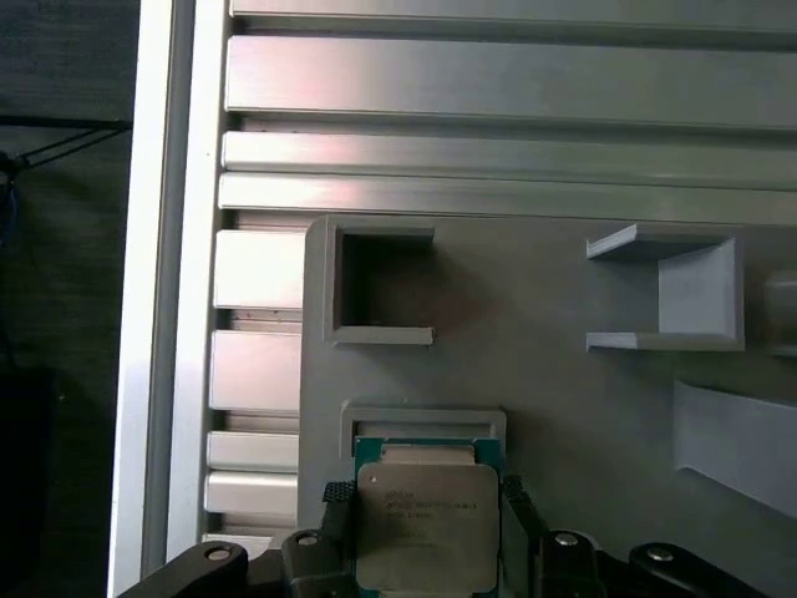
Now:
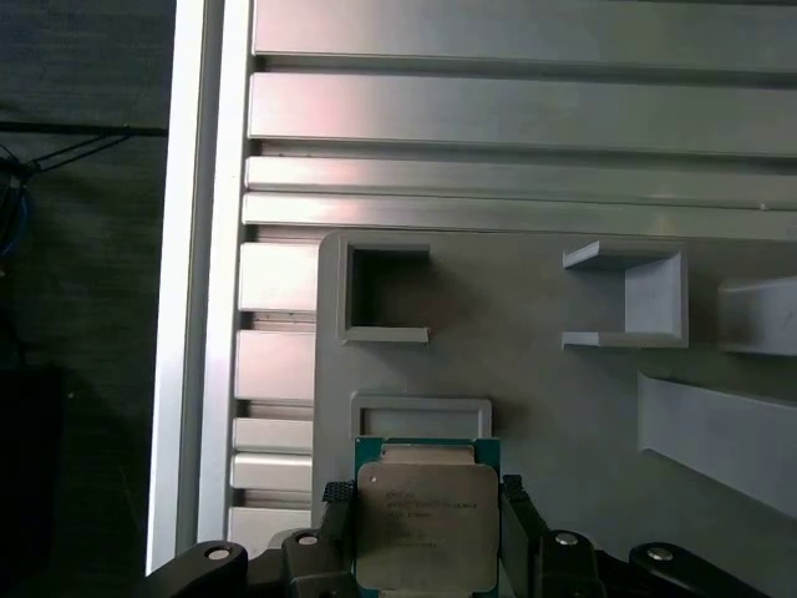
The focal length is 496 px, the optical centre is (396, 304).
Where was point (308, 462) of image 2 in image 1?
[292, 482]
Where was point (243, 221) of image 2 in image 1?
[219, 205]
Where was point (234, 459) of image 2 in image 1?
[208, 478]
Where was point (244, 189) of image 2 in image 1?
[221, 169]
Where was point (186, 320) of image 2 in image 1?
[153, 319]
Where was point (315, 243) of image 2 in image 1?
[302, 231]
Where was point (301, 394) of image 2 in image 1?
[286, 404]
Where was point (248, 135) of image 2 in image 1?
[225, 106]
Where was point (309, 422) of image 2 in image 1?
[294, 436]
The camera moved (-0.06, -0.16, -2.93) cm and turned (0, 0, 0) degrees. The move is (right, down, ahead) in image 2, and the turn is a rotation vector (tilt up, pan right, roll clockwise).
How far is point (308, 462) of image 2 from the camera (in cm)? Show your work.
Match in image 1: (292, 482)
Lens distortion: small
Without the rotation = (292, 482) rotated by (0, 0, 0) degrees = (292, 482)
Shift in y = 482 - 462 = 20 px
Pixels from centre = 482 - 304 = 178 px
Depth = (focal length * move down - pixels from centre * move ahead) / shift = (496 * (-0.16) - 178 * (-2.93)) / 20 = (-79.36 - (-521.54)) / 20 = 442.18 / 20 = 22.1 cm
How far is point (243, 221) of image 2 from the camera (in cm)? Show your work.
Match in image 1: (219, 205)
Lens distortion: small
Without the rotation = (219, 205) rotated by (0, 0, 0) degrees = (219, 205)
Shift in x = 219 - 243 = -24 px
Pixels from centre = 219 - 396 = -177 px
Depth = (focal length * move right - pixels from centre * move ahead) / shift = (496 * (-0.06) - (-177) * (-2.93)) / (-24) = (-29.76 - 518.61) / (-24) = -548.37 / (-24) = 22.8 cm
